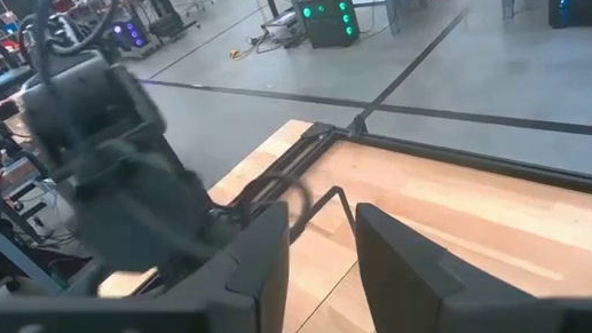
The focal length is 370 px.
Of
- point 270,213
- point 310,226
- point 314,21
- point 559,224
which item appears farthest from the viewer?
point 314,21

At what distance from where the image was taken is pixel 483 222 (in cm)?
54.2

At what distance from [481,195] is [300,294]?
31.7cm

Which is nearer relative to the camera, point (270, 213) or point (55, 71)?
point (270, 213)

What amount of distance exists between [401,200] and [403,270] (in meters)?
0.577

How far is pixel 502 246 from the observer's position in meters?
0.504

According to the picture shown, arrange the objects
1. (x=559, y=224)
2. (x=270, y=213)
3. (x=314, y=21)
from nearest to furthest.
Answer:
(x=270, y=213), (x=559, y=224), (x=314, y=21)

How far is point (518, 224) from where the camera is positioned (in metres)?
0.521

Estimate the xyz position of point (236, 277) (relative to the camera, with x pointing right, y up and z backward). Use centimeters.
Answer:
(-1.0, -1.8, -6.3)

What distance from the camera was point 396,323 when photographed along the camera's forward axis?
0.257ft

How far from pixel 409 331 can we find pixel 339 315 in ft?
1.452

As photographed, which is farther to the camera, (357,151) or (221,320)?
(357,151)

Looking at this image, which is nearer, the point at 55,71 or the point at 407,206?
the point at 55,71

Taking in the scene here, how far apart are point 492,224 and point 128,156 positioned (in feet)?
1.641

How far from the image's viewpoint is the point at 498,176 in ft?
1.972

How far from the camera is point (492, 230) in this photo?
527 mm

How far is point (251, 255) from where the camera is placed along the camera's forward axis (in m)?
0.071

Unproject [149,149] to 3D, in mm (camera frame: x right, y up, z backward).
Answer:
(-92, 11, -235)

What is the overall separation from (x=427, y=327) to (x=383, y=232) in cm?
2.4

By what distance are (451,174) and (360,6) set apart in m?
4.755

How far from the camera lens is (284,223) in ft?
0.296

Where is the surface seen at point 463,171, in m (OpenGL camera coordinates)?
(0.284, -0.008, -0.635)

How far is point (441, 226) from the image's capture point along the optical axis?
0.562 meters
